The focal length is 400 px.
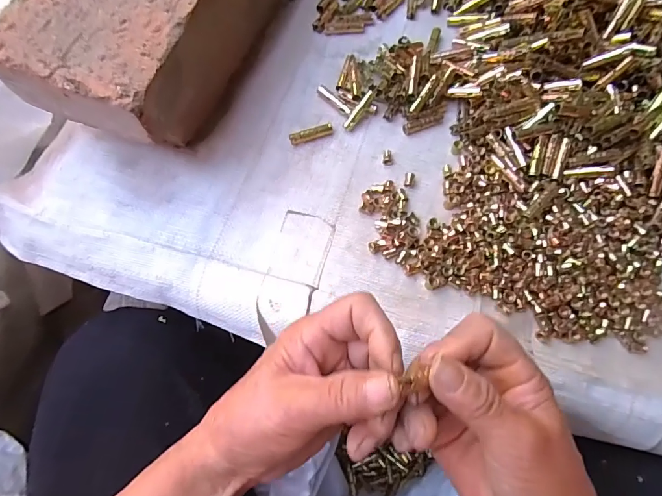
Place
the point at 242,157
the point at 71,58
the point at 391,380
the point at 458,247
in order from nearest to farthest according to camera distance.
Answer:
the point at 391,380, the point at 71,58, the point at 458,247, the point at 242,157

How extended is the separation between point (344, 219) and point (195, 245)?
0.405 ft

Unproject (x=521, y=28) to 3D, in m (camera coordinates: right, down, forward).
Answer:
(0.183, -0.210, 0.386)

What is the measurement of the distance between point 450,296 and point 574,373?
103 millimetres

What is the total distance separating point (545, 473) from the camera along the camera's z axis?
0.191 m

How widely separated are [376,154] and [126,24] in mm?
212

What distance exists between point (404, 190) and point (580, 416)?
21.8cm

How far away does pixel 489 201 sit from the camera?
1.119 ft

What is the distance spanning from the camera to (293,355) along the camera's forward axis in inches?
8.51

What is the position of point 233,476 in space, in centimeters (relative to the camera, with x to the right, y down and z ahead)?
(-5.3, 12.6, 22.1)

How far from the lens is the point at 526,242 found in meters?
0.327

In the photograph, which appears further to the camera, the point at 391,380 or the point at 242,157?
the point at 242,157

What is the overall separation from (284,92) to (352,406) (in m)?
0.297

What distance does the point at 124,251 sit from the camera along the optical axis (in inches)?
12.57

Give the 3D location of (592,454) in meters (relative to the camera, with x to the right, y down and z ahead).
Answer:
(0.215, 0.169, 0.330)

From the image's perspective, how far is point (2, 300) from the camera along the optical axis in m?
0.419

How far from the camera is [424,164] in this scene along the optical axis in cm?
36.3

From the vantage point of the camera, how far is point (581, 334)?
311mm

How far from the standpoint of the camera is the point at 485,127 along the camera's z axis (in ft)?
1.170

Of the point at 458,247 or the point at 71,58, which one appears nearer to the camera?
the point at 71,58

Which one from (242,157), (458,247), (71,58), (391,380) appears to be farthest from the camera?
(242,157)

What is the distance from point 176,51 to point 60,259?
19.1 centimetres

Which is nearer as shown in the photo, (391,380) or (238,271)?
(391,380)
